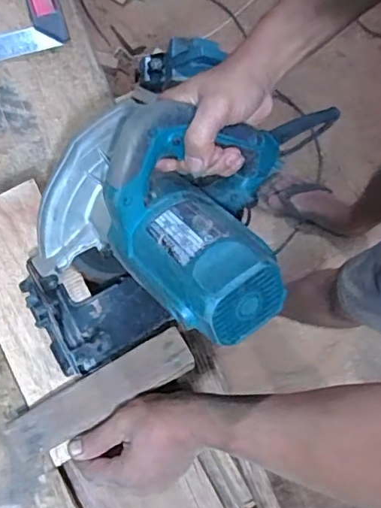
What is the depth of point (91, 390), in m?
0.524
